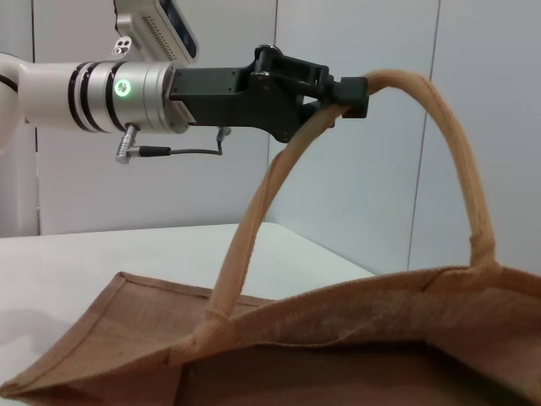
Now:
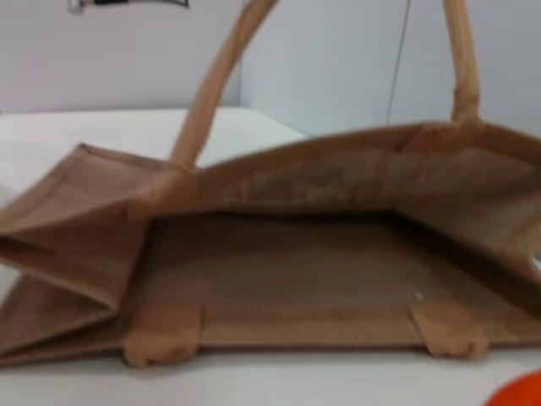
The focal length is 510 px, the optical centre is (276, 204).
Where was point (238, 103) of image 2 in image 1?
[267, 220]
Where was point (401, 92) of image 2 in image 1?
[422, 216]
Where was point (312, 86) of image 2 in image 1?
[336, 206]
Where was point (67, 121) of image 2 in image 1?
[105, 242]
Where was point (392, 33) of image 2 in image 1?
[410, 161]
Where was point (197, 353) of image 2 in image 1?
out of view
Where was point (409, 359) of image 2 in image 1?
out of view
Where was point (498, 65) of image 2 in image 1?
[514, 195]
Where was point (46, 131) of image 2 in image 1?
[85, 253]
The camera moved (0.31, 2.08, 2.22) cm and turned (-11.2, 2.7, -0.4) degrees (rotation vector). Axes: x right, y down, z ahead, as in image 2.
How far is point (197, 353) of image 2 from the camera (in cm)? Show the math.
Same point in image 1: out of view, so can't triangulate
Depth by eye ≈ 25.5 cm
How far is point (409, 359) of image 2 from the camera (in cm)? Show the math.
Same point in image 1: out of view, so can't triangulate
Depth by eye ≈ 26.3 cm
